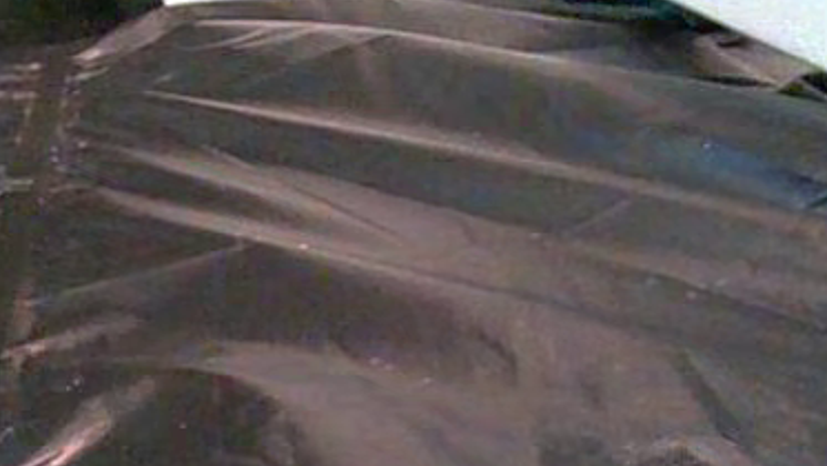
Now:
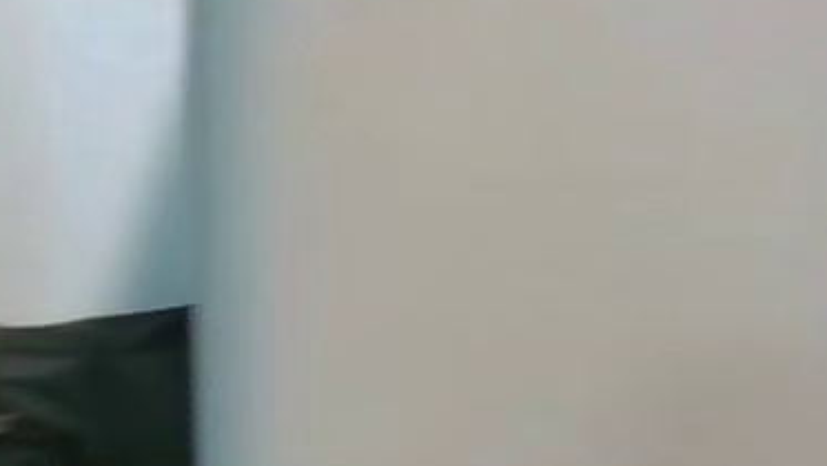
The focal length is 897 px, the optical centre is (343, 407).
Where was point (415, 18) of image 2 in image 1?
out of view
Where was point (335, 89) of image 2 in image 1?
out of view
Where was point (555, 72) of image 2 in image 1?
out of view
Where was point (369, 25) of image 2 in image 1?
out of view
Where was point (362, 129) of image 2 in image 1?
out of view
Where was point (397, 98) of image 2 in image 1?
out of view
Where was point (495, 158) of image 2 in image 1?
out of view
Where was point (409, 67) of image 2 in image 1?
out of view
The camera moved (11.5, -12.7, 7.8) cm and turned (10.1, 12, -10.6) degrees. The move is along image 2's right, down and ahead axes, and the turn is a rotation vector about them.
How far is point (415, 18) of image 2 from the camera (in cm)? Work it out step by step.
In image 1: out of view, so can't triangulate
Depth by eye ~ 3.5 cm
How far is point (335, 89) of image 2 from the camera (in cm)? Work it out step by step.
In image 1: out of view, so can't triangulate
Depth by eye ~ 3.6 cm
